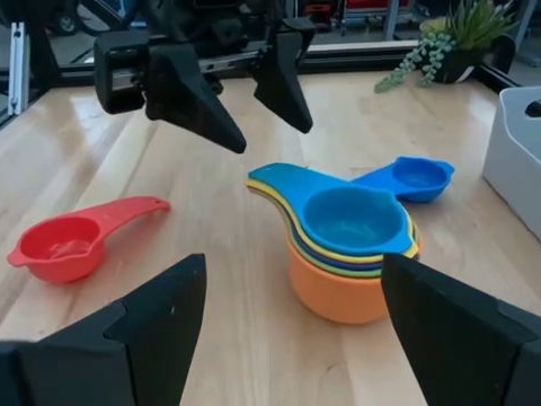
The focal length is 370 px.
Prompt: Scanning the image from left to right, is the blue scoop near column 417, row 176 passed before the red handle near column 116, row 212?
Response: No.

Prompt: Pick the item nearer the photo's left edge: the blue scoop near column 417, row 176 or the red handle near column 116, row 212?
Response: The red handle.

